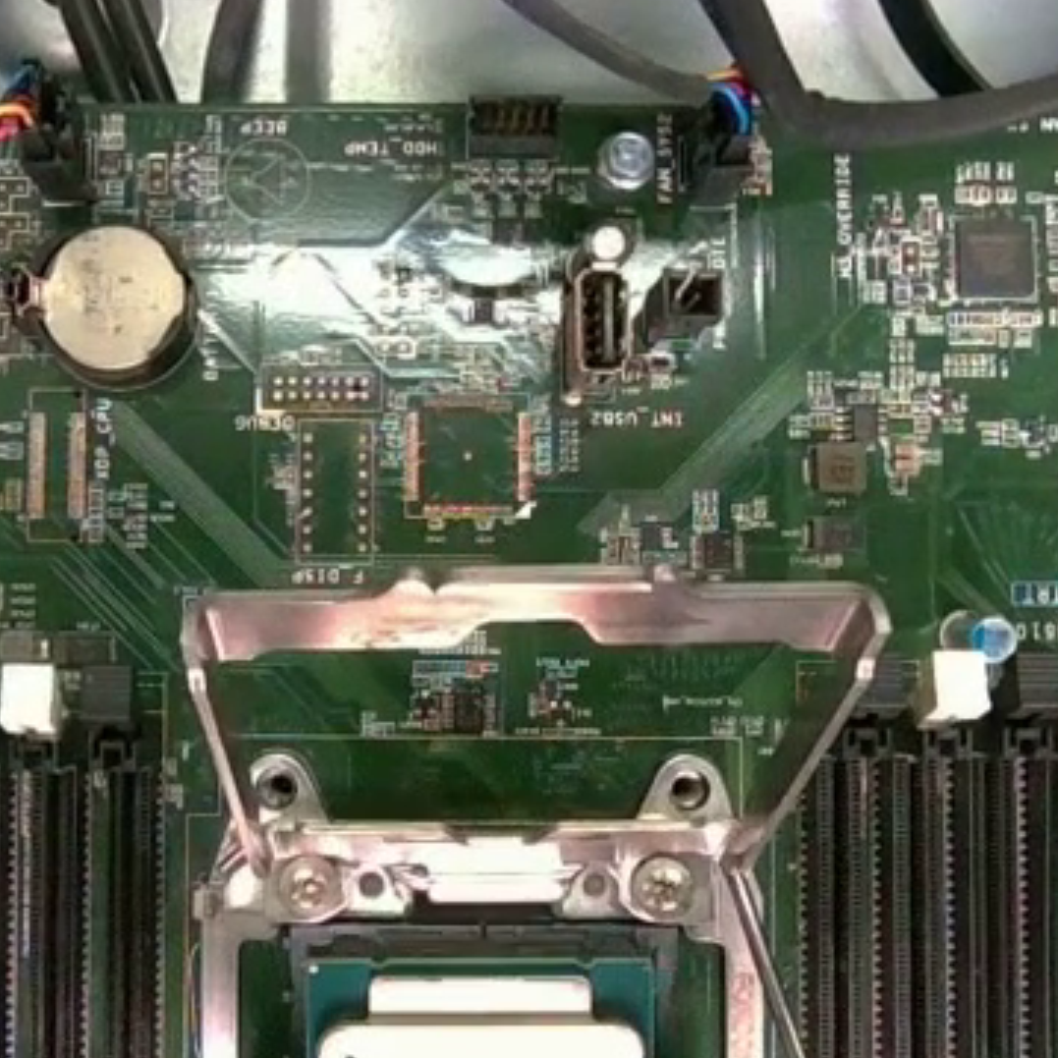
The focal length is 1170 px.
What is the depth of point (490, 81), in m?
0.179
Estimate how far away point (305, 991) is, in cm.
15.2
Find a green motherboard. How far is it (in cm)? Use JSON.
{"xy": [1006, 384], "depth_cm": 16.2}
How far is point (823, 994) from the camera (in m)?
0.156
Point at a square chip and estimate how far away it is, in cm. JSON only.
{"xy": [994, 251], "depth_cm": 16.3}
